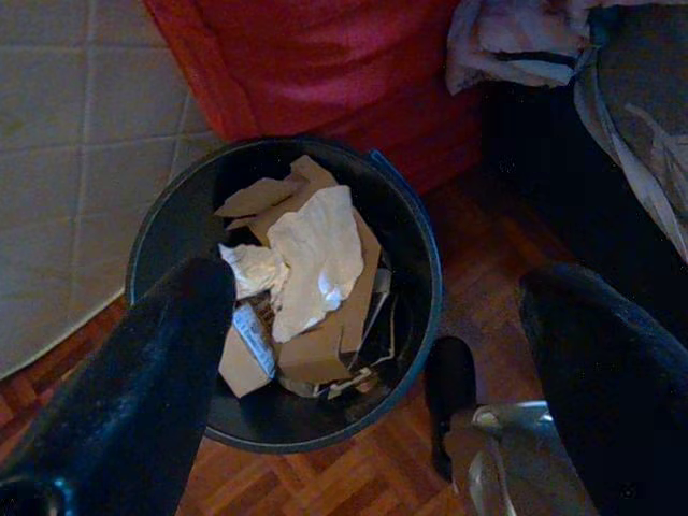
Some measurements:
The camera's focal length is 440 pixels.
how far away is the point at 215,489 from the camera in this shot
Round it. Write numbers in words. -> fifty-nine centimetres
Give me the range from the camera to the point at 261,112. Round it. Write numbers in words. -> thirty-one centimetres
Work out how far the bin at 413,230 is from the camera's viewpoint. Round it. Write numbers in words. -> thirty-six centimetres
